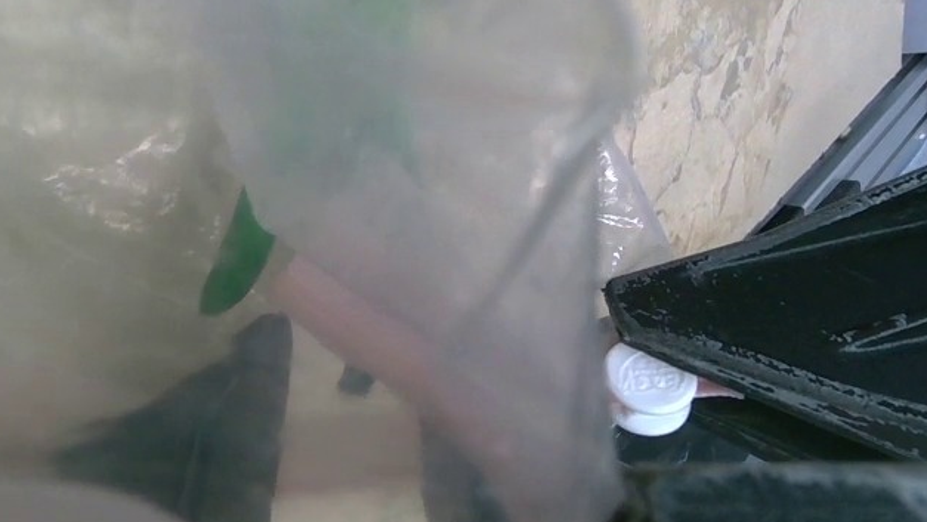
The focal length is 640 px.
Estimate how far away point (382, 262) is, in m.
0.196
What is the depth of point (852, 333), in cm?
10.1
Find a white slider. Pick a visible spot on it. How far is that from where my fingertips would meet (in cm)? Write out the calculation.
Where the fingertips would meet: pixel (352, 333), depth ≈ 14.8 cm
White slider: pixel (651, 388), depth ≈ 11.0 cm
Ahead = object depth - fingertip depth = 11.0 - 14.8 = -3.8 cm
Right of the fingertips ≈ 5.4 cm
Down from the fingertips ≈ 0.3 cm
Distance = sqrt(ahead^2 + right^2 + down^2) = sqrt((-3.8)^2 + 5.4^2 + 0.3^2) = 6.6 cm
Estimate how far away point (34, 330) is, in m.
0.138
